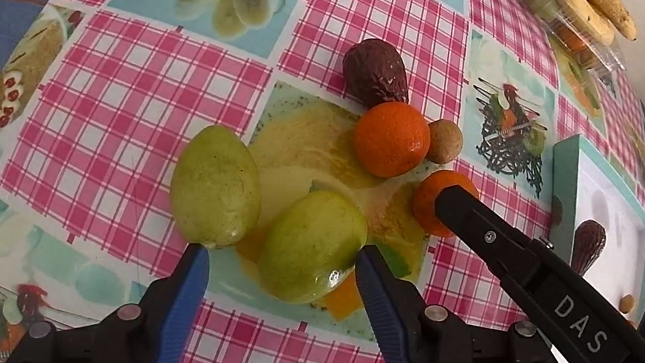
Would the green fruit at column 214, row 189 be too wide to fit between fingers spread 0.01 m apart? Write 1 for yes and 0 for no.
1
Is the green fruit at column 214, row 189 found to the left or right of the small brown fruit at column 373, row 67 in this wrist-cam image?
left
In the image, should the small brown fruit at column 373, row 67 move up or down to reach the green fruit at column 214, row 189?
down
